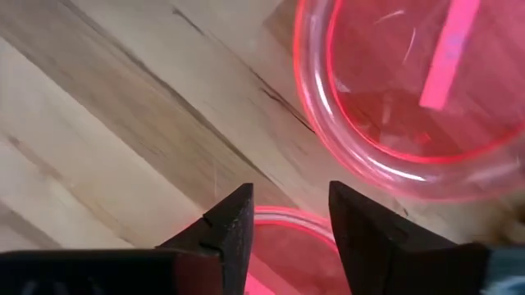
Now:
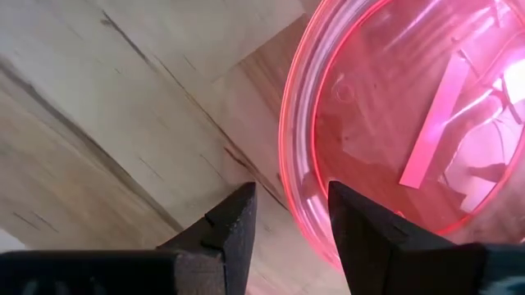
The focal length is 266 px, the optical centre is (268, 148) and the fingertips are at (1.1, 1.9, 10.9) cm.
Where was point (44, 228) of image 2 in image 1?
[159, 153]
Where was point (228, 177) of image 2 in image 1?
[267, 110]
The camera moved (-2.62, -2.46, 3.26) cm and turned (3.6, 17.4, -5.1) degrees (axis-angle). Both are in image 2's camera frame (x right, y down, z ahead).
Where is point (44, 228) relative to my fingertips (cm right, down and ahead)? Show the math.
Match in image 1: (159, 153)
Lens distortion: small
Corrected for the turn = (159, 153) rotated by (-3.6, -17.4, 5.1) degrees = (46, 157)
Shift in y = 157 - 228 = -71 px
Pixels from centre = 157 - 148 = 9 px
Depth = (focal length · move down - pixels from centre · move ahead) / shift = (266 · (-2.46) - 9 · 3.26) / (-71) = (-654.36 - 29.34) / (-71) = -683.7 / (-71) = 9.6 cm
Right of the camera = (x - centre x) · depth / focal length = (44 - 268) · 9.6 / 266 = -8.1 cm
Down from the camera = (y - centre y) · depth / focal length = (228 - 148) · 9.6 / 266 = 2.9 cm
From the fingertips = (right, down, depth) - fingertips = (-8.1, 2.9, 9.6) - (1.1, 1.9, 10.9) = (-9.2, 1.0, -1.3) cm
If I closed now, would that point be between the fingertips? no
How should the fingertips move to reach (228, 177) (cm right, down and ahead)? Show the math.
Match in image 1: (267, 110)
Lens distortion: small
Corrected for the turn = (267, 110) rotated by (-3.6, -17.4, 5.1) degrees = (187, 122)
Shift in y = 122 - 177 = -55 px
Pixels from centre = 122 - 148 = -26 px
Depth = (focal length · move down - pixels from centre · move ahead) / shift = (266 · (-2.46) - (-26) · 3.26) / (-55) = (-654.36 - (-84.76)) / (-55) = -569.6 / (-55) = 10.4 cm
Right of the camera = (x - centre x) · depth / focal length = (228 - 268) · 10.4 / 266 = -1.6 cm
Down from the camera = (y - centre y) · depth / focal length = (177 - 148) · 10.4 / 266 = 1.1 cm
From the fingertips = (right, down, depth) - fingertips = (-1.6, 1.1, 10.4) - (1.1, 1.9, 10.9) = (-2.7, -0.8, -0.5) cm
If I closed now, would that point be between the fingertips? maybe
